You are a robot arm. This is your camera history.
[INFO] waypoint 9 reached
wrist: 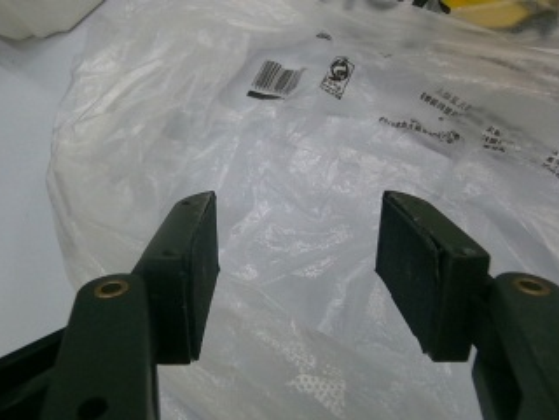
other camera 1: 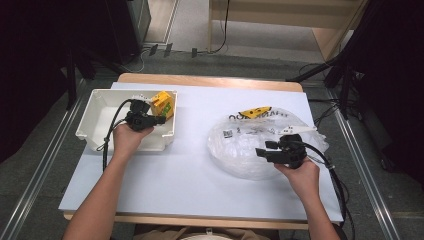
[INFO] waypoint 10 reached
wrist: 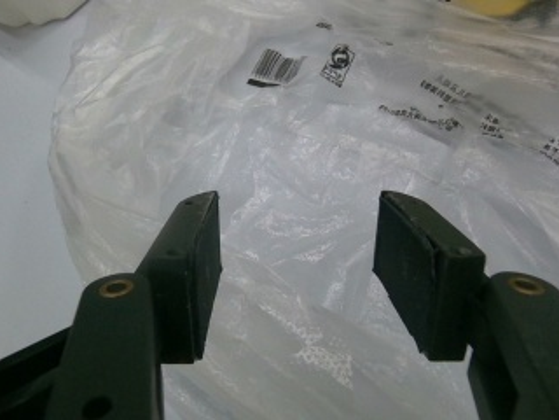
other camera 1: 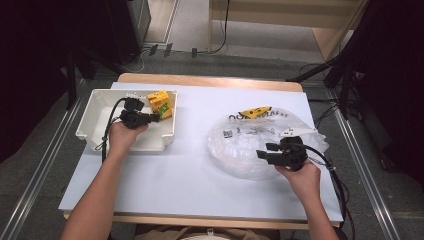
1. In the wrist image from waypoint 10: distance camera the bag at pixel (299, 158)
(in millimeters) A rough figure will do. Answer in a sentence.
The bag at pixel (299, 158) is at a depth of 196 millimetres.
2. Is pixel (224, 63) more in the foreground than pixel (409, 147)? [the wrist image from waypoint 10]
no
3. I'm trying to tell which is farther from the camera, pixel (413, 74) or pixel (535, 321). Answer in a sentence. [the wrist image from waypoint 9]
From the camera's viewpoint, the farther of pixel (413, 74) and pixel (535, 321) is pixel (413, 74).
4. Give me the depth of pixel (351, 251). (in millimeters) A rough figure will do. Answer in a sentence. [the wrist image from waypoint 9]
The distance from the camera to pixel (351, 251) comes out to 170 millimetres.
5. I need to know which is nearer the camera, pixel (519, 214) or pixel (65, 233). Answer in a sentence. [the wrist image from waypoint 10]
Weighing pixel (519, 214) against pixel (65, 233) for camera distance, the nearer is pixel (519, 214).
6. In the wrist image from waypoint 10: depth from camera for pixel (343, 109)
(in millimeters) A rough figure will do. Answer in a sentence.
Looking through the camera, pixel (343, 109) is about 204 millimetres away.
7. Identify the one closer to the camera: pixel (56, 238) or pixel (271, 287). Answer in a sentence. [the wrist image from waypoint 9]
Comparing pixel (56, 238) with pixel (271, 287), the nearer to the camera is pixel (271, 287).
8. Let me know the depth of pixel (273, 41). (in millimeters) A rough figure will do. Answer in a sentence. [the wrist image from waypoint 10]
The image puts pixel (273, 41) at a depth of 239 millimetres.
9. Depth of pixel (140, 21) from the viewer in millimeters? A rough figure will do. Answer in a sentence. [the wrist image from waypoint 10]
Looking through the camera, pixel (140, 21) is about 271 millimetres away.
